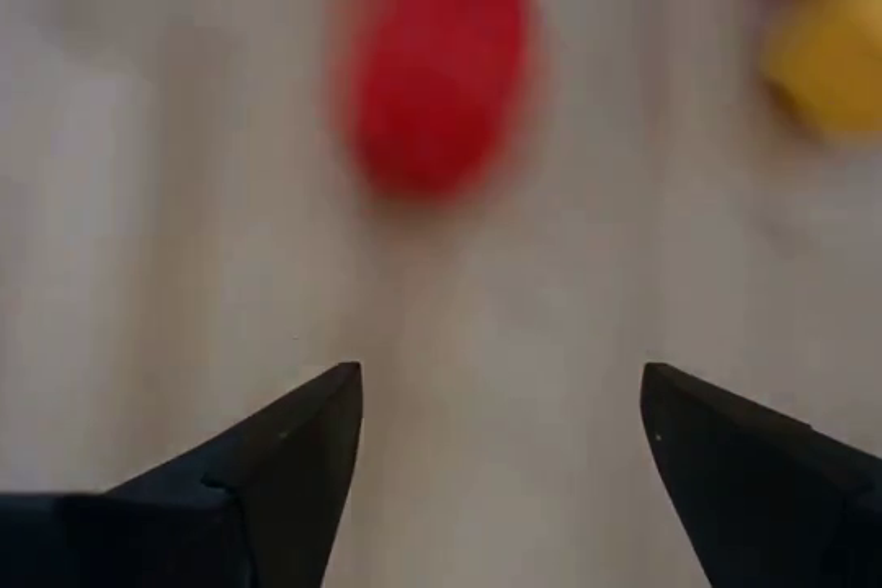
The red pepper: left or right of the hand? left
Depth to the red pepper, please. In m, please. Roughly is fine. 0.17 m
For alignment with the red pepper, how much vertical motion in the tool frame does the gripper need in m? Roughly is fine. 0.06 m up
